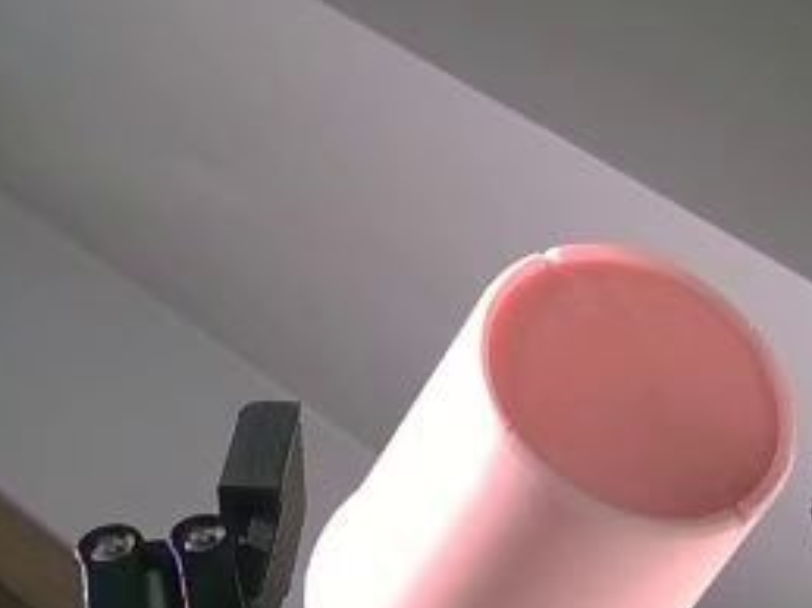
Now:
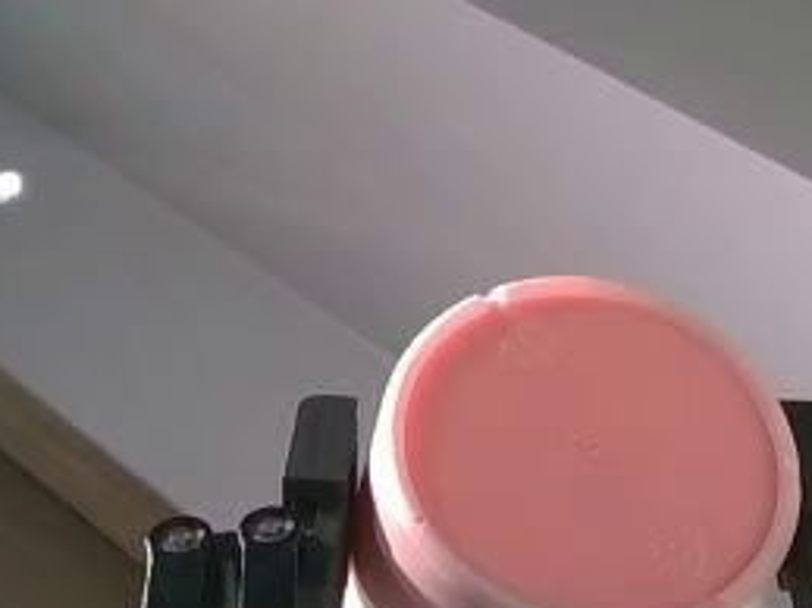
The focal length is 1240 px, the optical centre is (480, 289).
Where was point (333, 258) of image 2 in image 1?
[210, 275]
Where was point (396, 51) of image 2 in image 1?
[293, 72]
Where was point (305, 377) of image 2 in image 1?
[175, 393]
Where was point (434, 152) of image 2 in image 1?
[323, 172]
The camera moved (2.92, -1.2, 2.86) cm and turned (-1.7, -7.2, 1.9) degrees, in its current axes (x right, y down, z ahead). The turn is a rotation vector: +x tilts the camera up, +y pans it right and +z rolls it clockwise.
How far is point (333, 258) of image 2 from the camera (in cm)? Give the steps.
Match in image 1: (210, 275)
Lens distortion: small
Corrected for the turn = (210, 275) rotated by (1.7, 7.2, -1.9) degrees = (369, 245)
Parallax in x = 369 - 333 = 36 px
Pixels from centre = 369 - 480 = -111 px
Depth = (focal length × move right - pixels from centre × move ahead) / parallax = (1240 × 2.92 - (-111) × 2.86) / 36 = (3620.8 - (-317.46)) / 36 = 3938.26 / 36 = 109.4 cm
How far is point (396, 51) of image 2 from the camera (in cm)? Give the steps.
Match in image 1: (293, 72)
Lens distortion: small
Corrected for the turn = (293, 72) rotated by (1.7, 7.2, -1.9) degrees = (442, 40)
Parallax in x = 442 - 396 = 46 px
Pixels from centre = 442 - 480 = -38 px
Depth = (focal length × move right - pixels from centre × move ahead) / parallax = (1240 × 2.92 - (-38) × 2.86) / 46 = (3620.8 - (-108.68)) / 46 = 3729.48 / 46 = 81.1 cm
